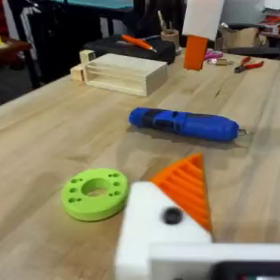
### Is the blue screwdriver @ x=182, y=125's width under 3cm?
no

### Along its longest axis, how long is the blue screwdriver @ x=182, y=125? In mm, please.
208mm or so.

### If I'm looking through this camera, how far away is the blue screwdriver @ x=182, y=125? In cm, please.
The camera is 50.6cm from the blue screwdriver @ x=182, y=125.

